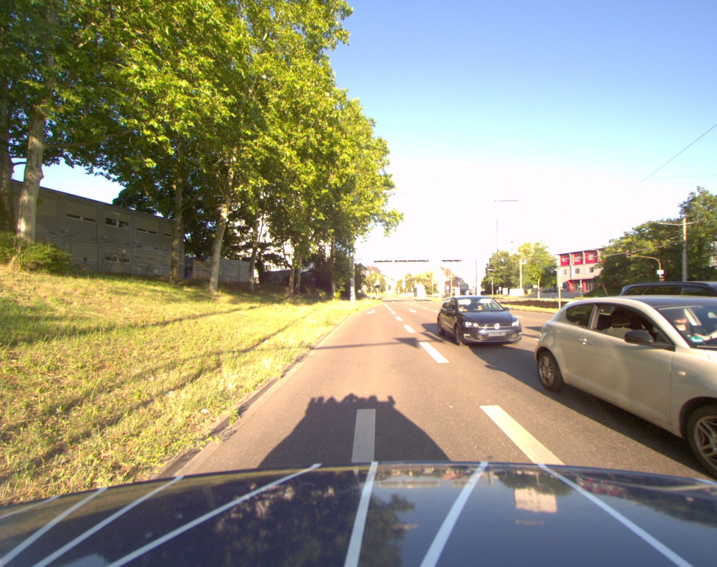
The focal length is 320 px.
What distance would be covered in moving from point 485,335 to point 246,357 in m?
6.40

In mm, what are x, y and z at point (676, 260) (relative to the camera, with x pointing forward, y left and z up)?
(45514, -46946, 3389)

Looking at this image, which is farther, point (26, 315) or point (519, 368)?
point (26, 315)

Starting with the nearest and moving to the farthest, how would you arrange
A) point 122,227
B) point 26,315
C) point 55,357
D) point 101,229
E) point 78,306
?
point 55,357
point 26,315
point 78,306
point 101,229
point 122,227

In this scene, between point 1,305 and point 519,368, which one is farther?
point 1,305

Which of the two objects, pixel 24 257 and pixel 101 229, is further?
pixel 101 229

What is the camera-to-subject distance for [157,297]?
47.6ft

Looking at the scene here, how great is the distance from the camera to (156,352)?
7472 mm

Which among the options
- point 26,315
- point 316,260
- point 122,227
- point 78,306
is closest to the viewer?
point 26,315

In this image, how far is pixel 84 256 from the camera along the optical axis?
25445mm

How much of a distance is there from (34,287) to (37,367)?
6850 millimetres

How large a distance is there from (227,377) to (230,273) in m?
35.2

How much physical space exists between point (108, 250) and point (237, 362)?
25.5m

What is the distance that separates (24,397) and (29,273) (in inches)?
369

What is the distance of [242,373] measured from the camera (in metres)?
6.90

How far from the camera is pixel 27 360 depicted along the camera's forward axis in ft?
18.4

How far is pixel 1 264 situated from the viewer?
10634mm

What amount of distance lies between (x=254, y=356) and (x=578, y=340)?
6.89m

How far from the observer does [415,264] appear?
41892 mm

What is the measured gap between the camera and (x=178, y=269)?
27640 mm

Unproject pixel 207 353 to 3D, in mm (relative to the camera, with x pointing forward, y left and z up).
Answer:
(8358, 3796, -1797)

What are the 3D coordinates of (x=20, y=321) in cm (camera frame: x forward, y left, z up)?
(705, 694, -80)

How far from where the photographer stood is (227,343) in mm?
9989
